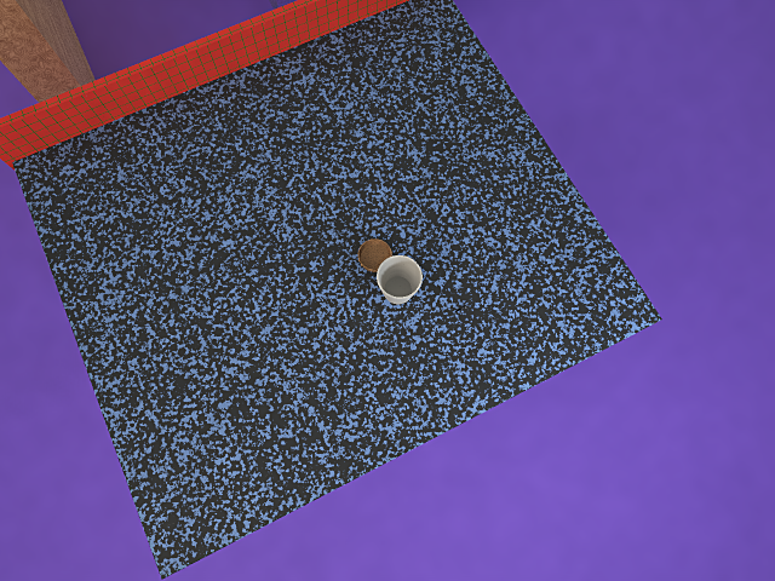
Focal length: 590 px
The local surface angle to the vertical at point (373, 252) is 89 degrees.
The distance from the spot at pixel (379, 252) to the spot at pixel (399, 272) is 6.1 centimetres.
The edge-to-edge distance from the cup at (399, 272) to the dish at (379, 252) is 1.3 centimetres.
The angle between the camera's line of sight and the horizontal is 73 degrees.
